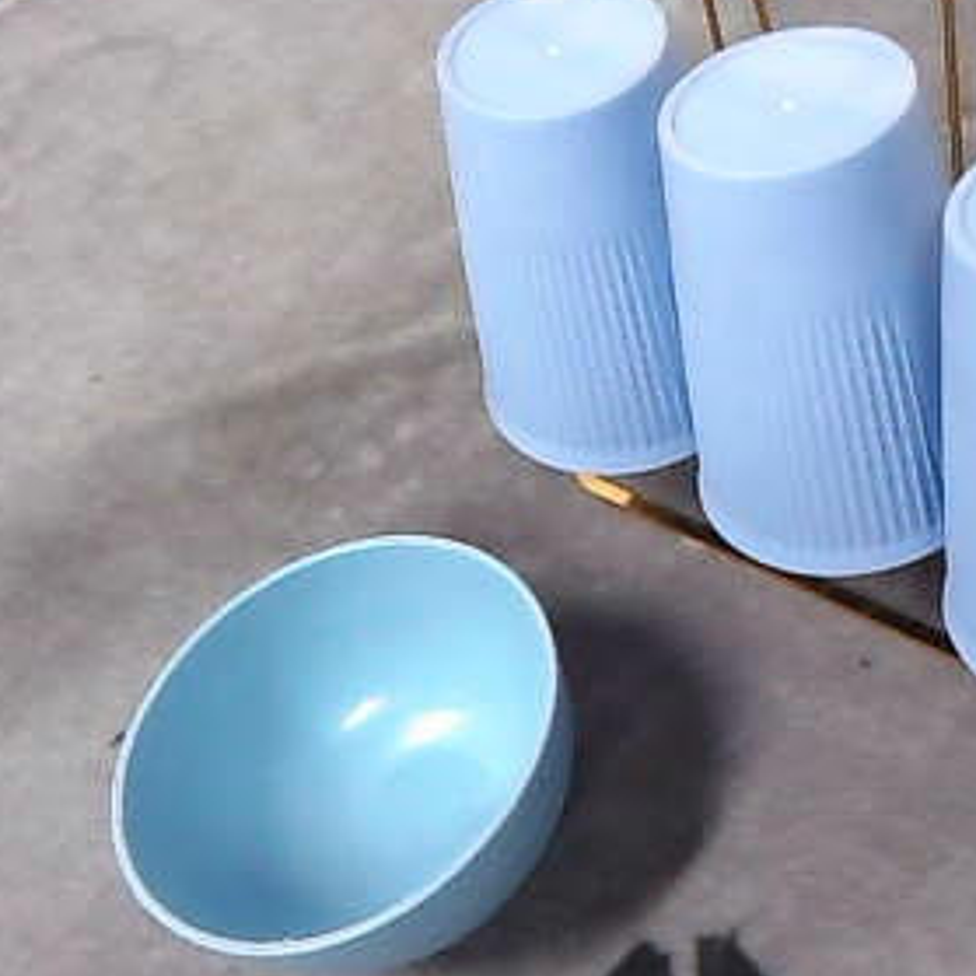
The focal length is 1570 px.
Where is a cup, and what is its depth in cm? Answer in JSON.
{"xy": [799, 145], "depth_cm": 32.6}
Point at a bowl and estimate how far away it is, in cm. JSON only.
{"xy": [341, 785], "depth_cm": 43.7}
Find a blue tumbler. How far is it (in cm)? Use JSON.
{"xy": [557, 68], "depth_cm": 37.0}
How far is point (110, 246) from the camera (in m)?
0.65
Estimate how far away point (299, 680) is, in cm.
43.6
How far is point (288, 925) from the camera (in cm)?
40.1
